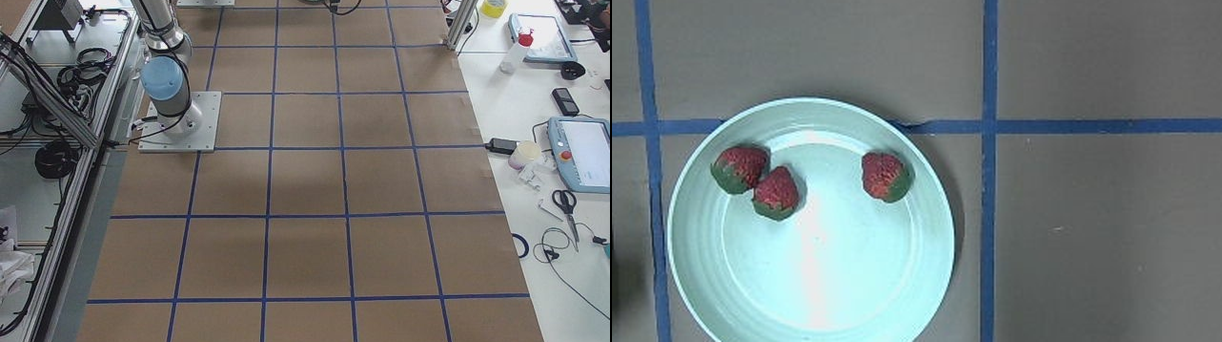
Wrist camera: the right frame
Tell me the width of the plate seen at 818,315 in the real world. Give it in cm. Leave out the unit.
20.0
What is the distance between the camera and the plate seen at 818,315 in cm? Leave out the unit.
52.8
